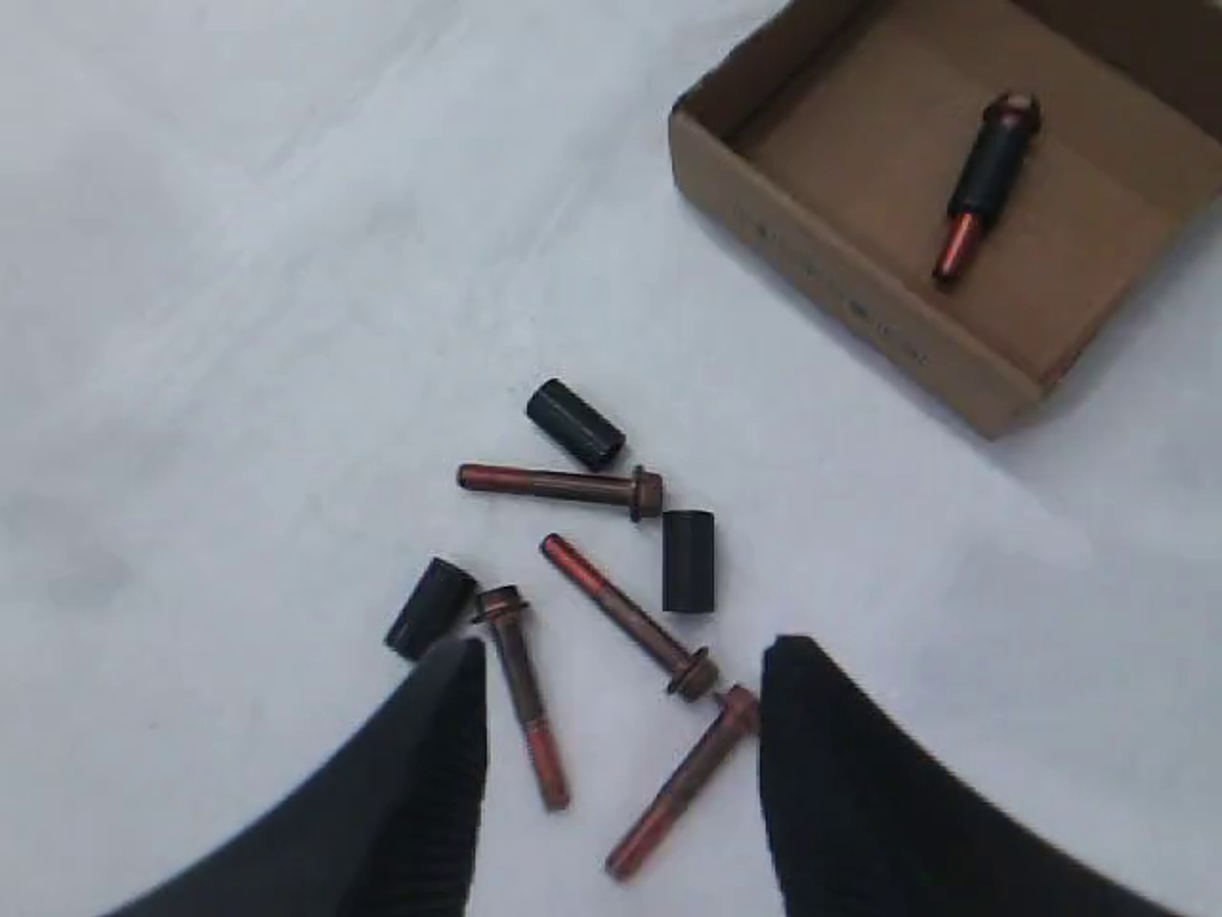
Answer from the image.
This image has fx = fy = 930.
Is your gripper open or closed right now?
My gripper is open.
i wonder if the sleeves located at (688, 558) is wider than 2 inches
Nope.
What's the depth of the sleeves located at (688, 558) in this frame? Give it in inches. Roughly is fine. Say it as you would aloud.
Twelve inches.
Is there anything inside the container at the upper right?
Yes, there is.
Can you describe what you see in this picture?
Four reddish-brown bolts and three black sleeves lie on a white surface, near an open cardboard box holding a bolt with a black sleeve on it, with two dark gripper fingers at the bottom edge.
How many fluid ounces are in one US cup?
There are 8 US fluid ounces in one US cup.
Roughly how far is the sleeves located at (688, 558) from the box located at (860, 316) in the actual scene? Give it in inches. Roughly is fine. Say it as you would aloud.
Four inches.
